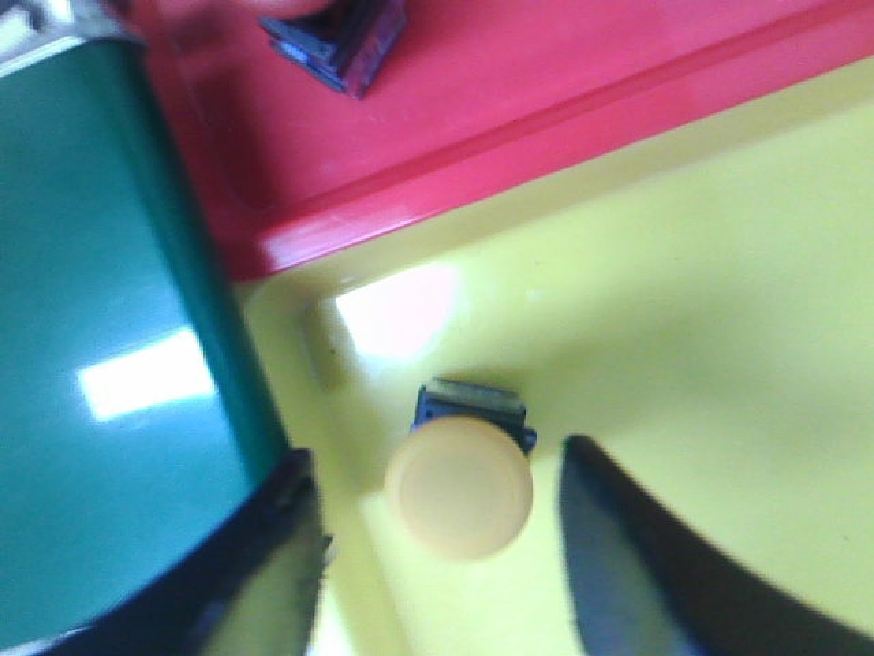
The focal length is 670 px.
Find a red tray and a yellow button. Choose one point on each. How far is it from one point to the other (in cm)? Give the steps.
Red tray: at (496, 94), depth: about 23.4 cm
Yellow button: at (459, 491), depth: about 16.9 cm
Difference in the image plane: about 12.1 cm
Depth difference = 23.4 - 16.9 = 6.5 cm
Straight-line distance = sqrt(difference in the image plane^2 + depth difference^2) = sqrt(12.1^2 + 6.5^2) = 13.7 cm
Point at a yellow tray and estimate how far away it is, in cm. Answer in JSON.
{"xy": [669, 293], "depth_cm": 23.6}
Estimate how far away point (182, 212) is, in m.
0.182
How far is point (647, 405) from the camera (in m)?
0.239
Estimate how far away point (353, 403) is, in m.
0.248
